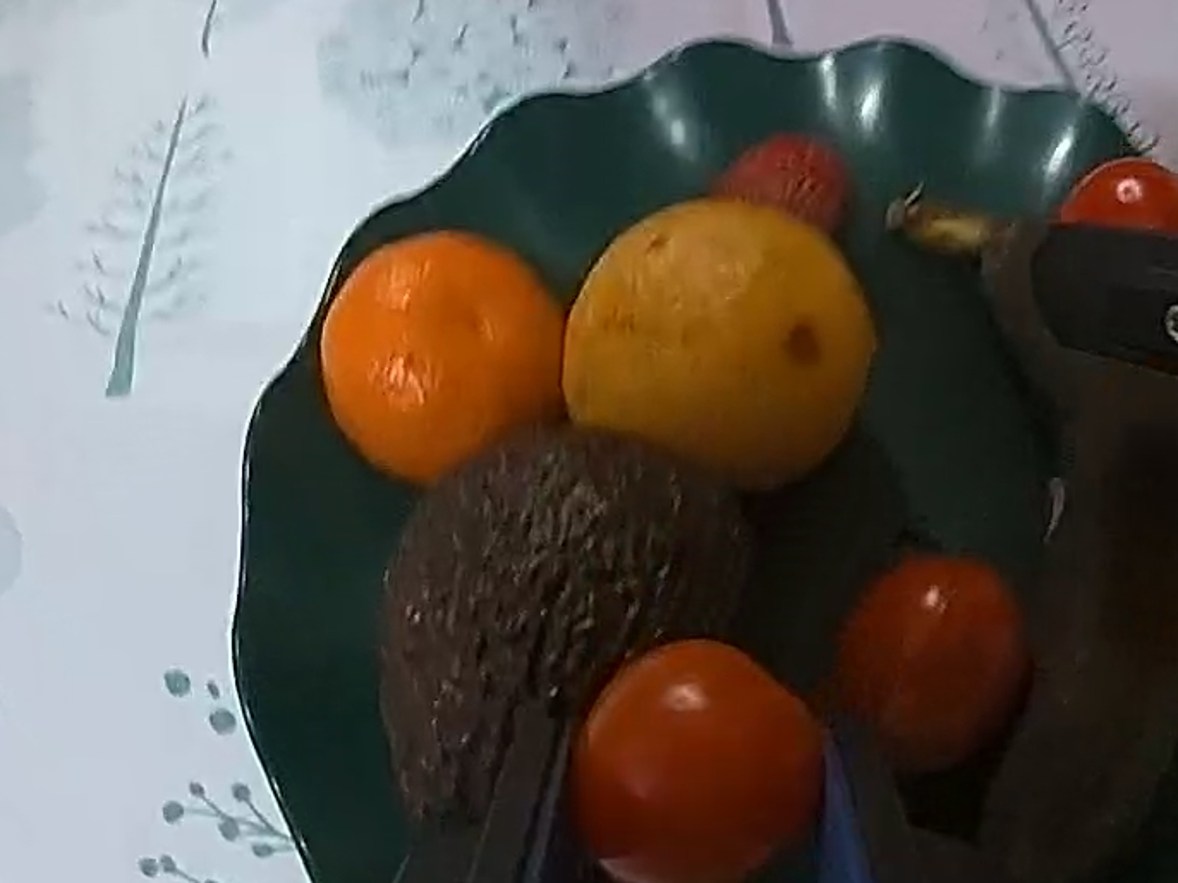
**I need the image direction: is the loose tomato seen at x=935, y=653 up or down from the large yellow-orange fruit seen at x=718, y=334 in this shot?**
Down

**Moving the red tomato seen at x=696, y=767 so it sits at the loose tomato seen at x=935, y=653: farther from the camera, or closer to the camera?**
Farther

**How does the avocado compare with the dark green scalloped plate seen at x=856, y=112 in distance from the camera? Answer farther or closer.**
Closer

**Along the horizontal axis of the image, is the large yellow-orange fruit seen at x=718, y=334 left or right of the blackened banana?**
Left

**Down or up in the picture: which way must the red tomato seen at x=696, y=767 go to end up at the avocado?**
Up

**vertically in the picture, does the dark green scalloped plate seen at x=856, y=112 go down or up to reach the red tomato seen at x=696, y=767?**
Down

